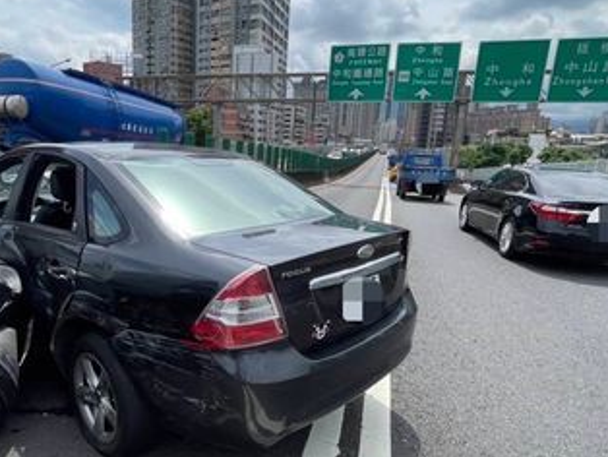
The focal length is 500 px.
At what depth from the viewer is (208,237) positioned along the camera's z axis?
2356 mm

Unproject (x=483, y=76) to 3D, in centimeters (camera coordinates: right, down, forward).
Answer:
(693, -602, 2168)

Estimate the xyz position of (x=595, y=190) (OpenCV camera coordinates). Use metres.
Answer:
(3.78, -0.47, 7.29)

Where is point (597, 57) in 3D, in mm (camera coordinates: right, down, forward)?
(10573, -6243, 20652)

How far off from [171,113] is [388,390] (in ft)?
43.6

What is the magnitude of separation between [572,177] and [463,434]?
6034mm

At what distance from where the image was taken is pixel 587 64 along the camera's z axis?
2082 centimetres

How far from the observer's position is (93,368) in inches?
96.9

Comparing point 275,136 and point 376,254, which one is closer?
point 376,254

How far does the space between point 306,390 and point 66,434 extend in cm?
148

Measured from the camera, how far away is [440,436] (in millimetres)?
2893

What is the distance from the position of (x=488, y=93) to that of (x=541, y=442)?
20635mm

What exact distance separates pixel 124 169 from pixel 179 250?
0.76m

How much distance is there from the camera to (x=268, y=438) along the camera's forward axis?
208 cm

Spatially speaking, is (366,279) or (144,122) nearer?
(366,279)

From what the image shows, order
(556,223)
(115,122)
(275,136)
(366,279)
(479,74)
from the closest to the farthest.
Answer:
(366,279) < (556,223) < (115,122) < (479,74) < (275,136)

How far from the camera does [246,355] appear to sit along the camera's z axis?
79.9 inches

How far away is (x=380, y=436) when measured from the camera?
281cm

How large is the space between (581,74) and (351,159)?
43.6 meters

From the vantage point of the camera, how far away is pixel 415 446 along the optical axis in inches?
109

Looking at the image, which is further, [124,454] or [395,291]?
[395,291]

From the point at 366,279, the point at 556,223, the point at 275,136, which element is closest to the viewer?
the point at 366,279

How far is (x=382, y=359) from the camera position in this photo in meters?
2.60
